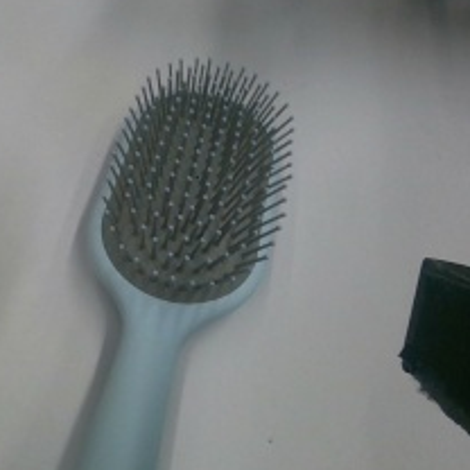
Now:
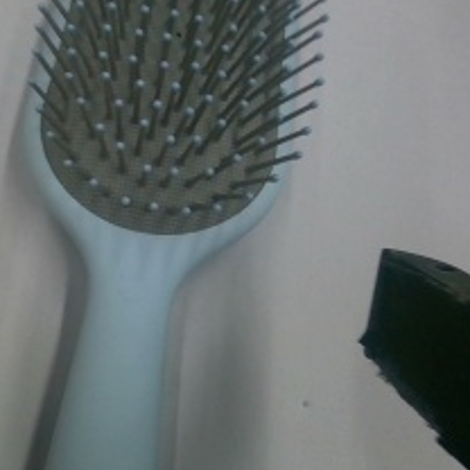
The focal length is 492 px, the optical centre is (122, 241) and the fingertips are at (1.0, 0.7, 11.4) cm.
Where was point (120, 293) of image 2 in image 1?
[143, 341]
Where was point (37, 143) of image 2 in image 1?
[97, 233]
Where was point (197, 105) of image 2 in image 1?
[205, 220]
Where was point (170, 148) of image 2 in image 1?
[185, 245]
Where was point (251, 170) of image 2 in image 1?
[239, 266]
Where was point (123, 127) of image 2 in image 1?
[156, 230]
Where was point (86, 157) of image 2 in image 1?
[130, 246]
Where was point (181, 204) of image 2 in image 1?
[190, 281]
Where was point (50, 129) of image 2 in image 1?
[111, 225]
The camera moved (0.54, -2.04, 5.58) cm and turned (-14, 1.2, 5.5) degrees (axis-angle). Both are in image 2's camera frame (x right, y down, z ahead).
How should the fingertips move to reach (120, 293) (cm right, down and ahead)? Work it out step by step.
Match in image 1: (143, 341)
Lens distortion: small
With the camera's turn undone = (143, 341) rotated by (14, -1.2, -5.5) degrees = (136, 218)
Parallax in y = 218 - 293 = -75 px
Pixels from centre = 218 - 241 = -23 px
Depth = (focal length × move down - pixels from centre × move ahead) / parallax = (492 × (-2.04) - (-23) × 5.58) / (-75) = (-1003.68 - (-128.34)) / (-75) = -875.34 / (-75) = 11.7 cm
Right of the camera = (x - centre x) × depth / focal length = (120 - 122) × 11.7 / 492 = 0.0 cm
Down from the camera = (y - centre y) × depth / focal length = (293 - 241) × 11.7 / 492 = 1.2 cm
Offset = (right, down, depth) - fingertips = (0.0, 1.2, 11.7) - (1.0, 0.7, 11.4) = (-1.0, 0.5, 0.3) cm
Between the fingers? yes
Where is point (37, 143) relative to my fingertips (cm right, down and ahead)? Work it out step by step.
Match in image 1: (97, 233)
Lens distortion: small
With the camera's turn undone = (97, 233) rotated by (14, -1.2, -5.5) degrees = (79, 113)
Parallax in x = 79 - 37 = 42 px
Pixels from centre = 79 - 122 = -43 px
Depth = (focal length × move right - pixels from centre × move ahead) / parallax = (492 × 0.54 - (-43) × 5.58) / 42 = (265.68 - (-239.94)) / 42 = 505.62 / 42 = 12.0 cm
Right of the camera = (x - centre x) × depth / focal length = (37 - 122) × 12.0 / 492 = -2.1 cm
Down from the camera = (y - centre y) × depth / focal length = (143 - 241) × 12.0 / 492 = -2.4 cm
Offset = (right, down, depth) - fingertips = (-2.1, -2.4, 12.0) - (1.0, 0.7, 11.4) = (-3.1, -3.1, 0.6) cm
Between the fingers? no
